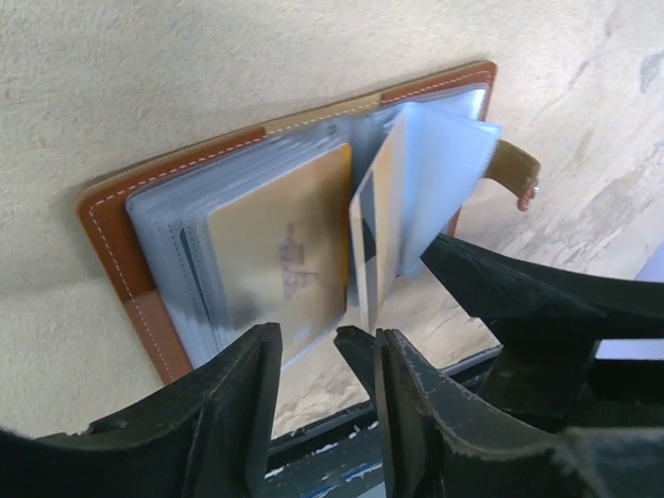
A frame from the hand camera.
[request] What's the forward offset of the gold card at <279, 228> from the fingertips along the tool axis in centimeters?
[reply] Approx. 2.1 cm.
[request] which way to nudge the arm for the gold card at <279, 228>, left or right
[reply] Left.
